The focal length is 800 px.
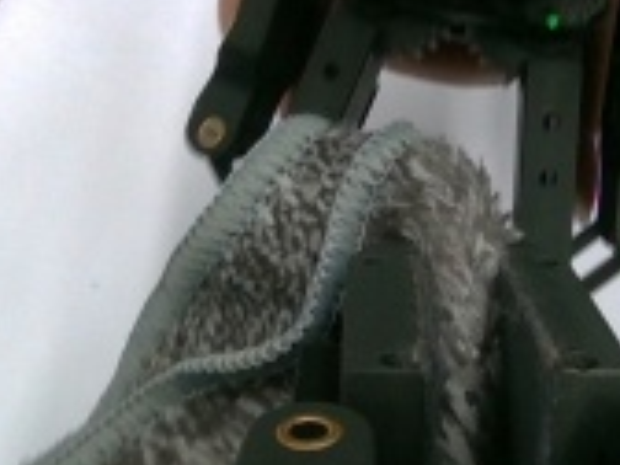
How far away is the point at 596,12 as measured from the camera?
0.136 meters

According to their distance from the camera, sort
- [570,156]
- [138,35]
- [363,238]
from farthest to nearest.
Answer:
[138,35] > [570,156] > [363,238]

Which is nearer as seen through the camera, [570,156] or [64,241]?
[570,156]

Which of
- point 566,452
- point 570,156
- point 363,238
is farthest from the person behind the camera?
point 570,156

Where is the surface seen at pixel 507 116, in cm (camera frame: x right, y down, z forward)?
(7.6, -4.4, 30.2)

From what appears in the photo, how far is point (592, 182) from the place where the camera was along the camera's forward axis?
0.155 meters

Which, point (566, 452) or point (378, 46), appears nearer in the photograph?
point (566, 452)

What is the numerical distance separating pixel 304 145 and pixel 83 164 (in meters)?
0.200

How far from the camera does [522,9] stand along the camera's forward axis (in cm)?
13.8

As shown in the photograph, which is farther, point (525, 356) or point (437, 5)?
point (437, 5)

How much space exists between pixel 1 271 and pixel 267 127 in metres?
0.162

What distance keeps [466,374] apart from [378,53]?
3.29 inches

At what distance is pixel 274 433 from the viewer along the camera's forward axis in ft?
0.232

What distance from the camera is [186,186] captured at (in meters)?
0.299

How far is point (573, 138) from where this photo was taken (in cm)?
14.1

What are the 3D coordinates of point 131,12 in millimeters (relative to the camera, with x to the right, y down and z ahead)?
(-72, -89, 334)

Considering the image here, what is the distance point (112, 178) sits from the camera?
30.2 cm

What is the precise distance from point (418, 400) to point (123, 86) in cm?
26.7

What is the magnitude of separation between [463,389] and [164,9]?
0.276m

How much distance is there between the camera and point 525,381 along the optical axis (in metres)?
0.084

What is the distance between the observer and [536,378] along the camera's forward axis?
0.261 feet

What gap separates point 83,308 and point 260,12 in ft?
0.534

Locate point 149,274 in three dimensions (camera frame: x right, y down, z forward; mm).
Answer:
(-55, 15, 285)
